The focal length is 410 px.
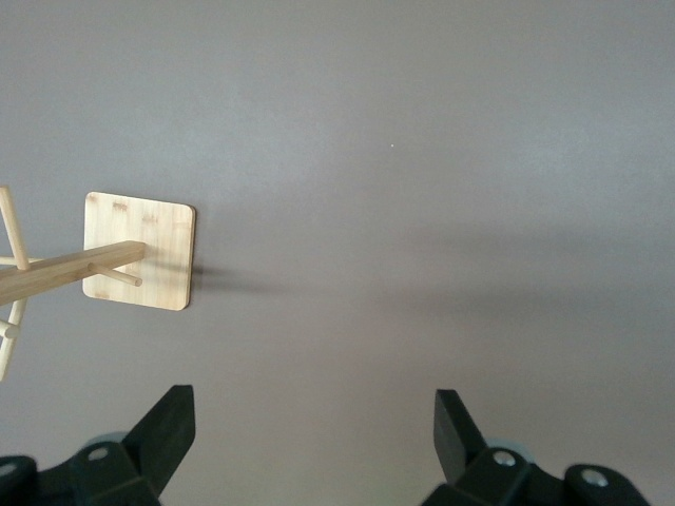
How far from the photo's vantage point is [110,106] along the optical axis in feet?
1.901

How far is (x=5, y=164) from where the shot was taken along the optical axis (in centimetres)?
59.9

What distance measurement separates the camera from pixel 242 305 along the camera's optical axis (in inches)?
24.42

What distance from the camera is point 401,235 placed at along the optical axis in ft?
1.945

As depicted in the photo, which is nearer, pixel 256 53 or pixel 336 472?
pixel 256 53

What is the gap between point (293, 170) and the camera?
584 millimetres

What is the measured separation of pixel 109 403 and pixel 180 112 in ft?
1.555

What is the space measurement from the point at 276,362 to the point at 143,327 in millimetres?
214

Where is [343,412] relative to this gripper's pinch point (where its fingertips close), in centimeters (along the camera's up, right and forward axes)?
(-18.2, 1.4, 47.8)

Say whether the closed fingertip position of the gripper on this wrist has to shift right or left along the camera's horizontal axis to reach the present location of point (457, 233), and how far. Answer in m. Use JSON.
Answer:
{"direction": "right", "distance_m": 0.178}

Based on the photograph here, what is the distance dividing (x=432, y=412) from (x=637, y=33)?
601mm

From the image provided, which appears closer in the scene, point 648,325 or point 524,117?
point 524,117

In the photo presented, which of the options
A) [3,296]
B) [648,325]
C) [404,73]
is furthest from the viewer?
[648,325]

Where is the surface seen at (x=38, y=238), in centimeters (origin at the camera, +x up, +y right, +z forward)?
(2.9, -46.0, 61.6)

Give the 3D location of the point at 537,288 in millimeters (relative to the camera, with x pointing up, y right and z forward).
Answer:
(-45, 288, 597)

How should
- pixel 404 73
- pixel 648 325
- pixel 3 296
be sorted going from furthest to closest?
1. pixel 648 325
2. pixel 404 73
3. pixel 3 296

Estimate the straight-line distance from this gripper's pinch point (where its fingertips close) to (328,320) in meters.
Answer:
0.456

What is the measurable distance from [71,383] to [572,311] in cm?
79.0

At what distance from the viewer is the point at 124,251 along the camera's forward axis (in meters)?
0.550

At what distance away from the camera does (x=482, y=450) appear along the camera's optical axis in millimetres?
115

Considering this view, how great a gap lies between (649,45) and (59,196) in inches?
33.51

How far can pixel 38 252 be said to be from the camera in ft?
2.034

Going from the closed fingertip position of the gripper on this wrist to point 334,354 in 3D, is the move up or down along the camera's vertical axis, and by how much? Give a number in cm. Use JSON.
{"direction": "down", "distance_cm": 8.7}

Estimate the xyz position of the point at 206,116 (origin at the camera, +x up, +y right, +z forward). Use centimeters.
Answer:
(20.0, -19.1, 57.6)

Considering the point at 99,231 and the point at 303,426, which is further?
the point at 303,426

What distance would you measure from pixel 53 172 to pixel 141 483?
658 millimetres

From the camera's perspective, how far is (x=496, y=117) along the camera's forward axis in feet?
1.838
